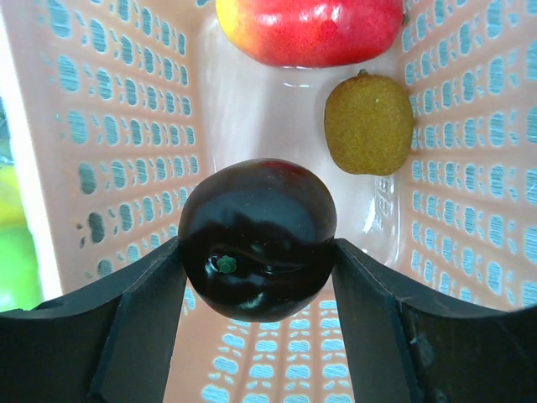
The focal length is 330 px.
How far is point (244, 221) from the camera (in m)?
0.117
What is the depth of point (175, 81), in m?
0.230
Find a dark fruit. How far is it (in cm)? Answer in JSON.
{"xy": [251, 218], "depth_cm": 11.7}
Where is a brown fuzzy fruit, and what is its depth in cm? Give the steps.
Pixel: (369, 122)
Opposite edges: (366, 174), (372, 75)
Size in pixels = √((372 - 366)² + (174 - 75)²) = 99 px
Real size ≈ 6.5 cm
Depth = focal length · real size / size in pixels = 330 · 6.5 / 99 = 21.7 cm
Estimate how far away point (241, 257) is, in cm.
12.0
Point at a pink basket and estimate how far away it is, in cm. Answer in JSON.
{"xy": [101, 125], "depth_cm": 15.5}
